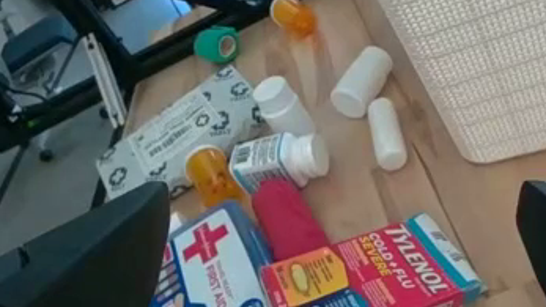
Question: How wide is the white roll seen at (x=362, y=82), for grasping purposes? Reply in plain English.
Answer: To grasp the white roll seen at (x=362, y=82), the gripper must open about 3.8 centimeters.

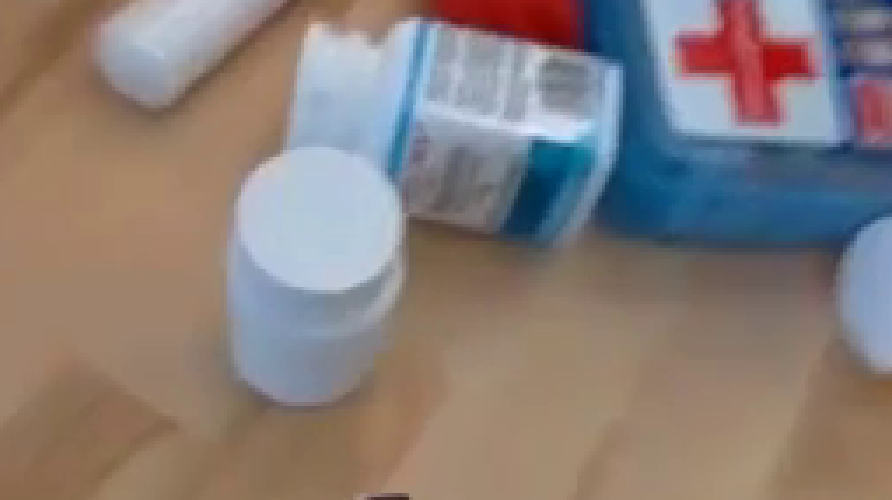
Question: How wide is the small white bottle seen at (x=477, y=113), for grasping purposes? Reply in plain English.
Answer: To grasp the small white bottle seen at (x=477, y=113), the gripper must open about 5.1 centimeters.

